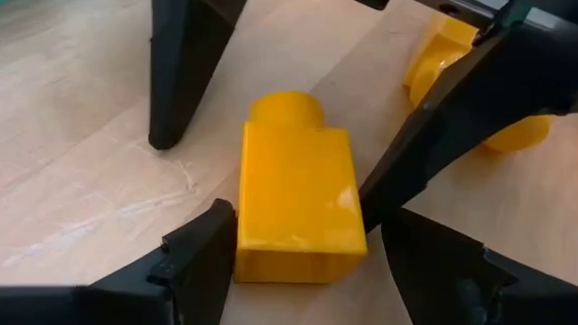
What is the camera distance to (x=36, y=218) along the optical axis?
0.301ft

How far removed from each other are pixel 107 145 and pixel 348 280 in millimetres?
92

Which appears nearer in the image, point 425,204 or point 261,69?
point 425,204

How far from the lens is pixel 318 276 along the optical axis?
0.095 metres

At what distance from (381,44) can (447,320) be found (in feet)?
0.484

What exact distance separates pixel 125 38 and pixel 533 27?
0.465ft

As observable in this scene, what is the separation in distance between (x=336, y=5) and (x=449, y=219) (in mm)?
135

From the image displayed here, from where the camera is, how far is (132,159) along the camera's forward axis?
11.0cm

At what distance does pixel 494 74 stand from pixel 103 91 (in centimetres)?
12.5

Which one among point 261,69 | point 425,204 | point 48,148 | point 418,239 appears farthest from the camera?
point 261,69

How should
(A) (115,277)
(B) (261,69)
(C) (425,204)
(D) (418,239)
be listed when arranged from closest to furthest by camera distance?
(A) (115,277) → (D) (418,239) → (C) (425,204) → (B) (261,69)

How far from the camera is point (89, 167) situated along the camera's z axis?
104 millimetres

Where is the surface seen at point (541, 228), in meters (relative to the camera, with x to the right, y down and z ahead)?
(0.102, 0.027, 0.137)

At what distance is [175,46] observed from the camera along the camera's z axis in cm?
10.6

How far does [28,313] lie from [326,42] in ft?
0.542

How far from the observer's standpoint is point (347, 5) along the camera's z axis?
0.196 metres

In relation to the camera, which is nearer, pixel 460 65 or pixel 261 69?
pixel 460 65

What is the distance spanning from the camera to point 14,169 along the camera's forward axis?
0.323 feet

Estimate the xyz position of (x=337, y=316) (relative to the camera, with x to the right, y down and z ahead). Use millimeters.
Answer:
(14, 46, 98)

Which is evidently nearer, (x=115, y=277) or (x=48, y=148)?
(x=115, y=277)

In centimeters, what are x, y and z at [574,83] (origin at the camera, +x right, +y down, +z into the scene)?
(6.1, -1.7, 7.2)

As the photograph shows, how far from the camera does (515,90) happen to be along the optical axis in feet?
0.254

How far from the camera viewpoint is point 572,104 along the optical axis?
0.076m
